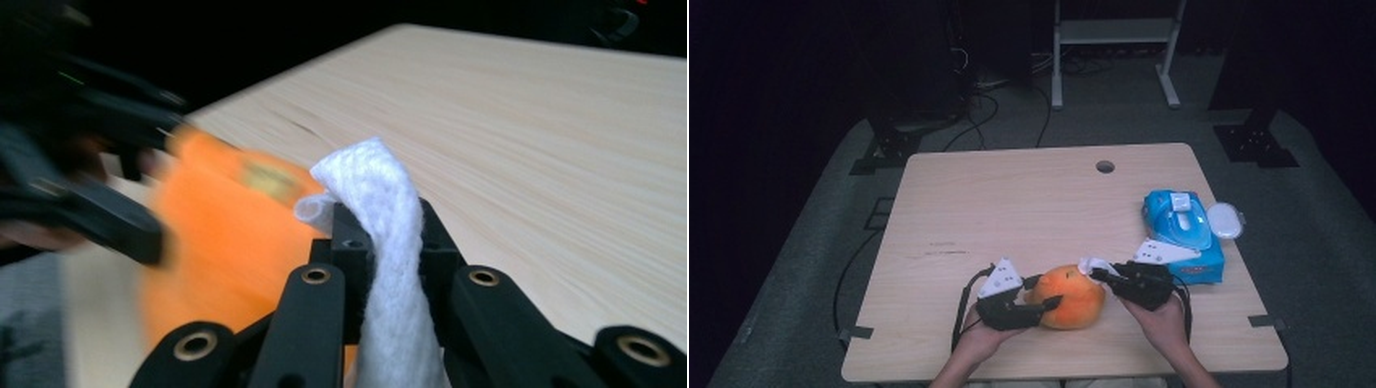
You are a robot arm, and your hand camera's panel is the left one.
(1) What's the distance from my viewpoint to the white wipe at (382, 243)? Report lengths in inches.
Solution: 3.2
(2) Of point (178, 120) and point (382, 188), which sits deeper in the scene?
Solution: point (178, 120)
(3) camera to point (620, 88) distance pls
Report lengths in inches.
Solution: 13.8
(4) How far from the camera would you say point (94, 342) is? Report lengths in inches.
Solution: 9.1
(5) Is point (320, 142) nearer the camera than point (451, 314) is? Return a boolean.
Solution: false
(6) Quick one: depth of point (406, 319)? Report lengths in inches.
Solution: 2.8
